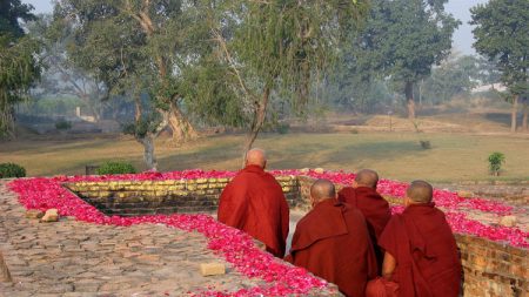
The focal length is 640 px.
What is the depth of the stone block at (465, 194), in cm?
1164.8
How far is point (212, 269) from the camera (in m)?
6.207
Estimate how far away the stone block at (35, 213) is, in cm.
932.8
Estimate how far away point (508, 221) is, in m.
8.836
